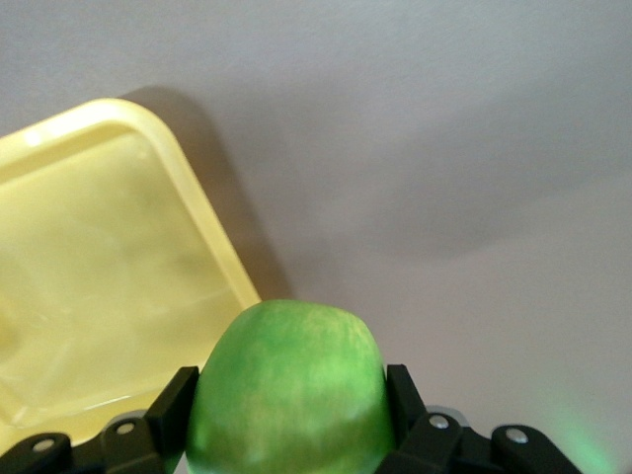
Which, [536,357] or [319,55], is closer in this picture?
[319,55]

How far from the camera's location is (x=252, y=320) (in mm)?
145

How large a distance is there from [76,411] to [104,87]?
31.6 cm

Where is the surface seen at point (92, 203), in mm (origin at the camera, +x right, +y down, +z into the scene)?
(-162, -25, 272)

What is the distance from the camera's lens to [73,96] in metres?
0.24

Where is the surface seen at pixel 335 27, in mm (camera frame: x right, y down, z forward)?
(10, -126, 227)

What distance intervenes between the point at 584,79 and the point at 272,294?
10.49 inches

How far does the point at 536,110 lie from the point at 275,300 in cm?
21.8

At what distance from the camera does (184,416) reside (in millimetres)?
134

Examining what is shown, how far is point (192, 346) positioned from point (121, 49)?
0.23 meters

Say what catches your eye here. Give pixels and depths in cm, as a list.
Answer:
- apple (286, 391): 11.8 cm
- tray (90, 248): 28.9 cm

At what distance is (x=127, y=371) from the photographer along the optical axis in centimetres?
35.0

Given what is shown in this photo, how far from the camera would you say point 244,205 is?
0.914 feet

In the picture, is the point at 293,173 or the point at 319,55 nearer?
the point at 319,55

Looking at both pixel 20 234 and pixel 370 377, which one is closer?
pixel 370 377

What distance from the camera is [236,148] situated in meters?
0.26

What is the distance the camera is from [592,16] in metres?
0.23

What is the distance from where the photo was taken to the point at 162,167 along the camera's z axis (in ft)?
0.85
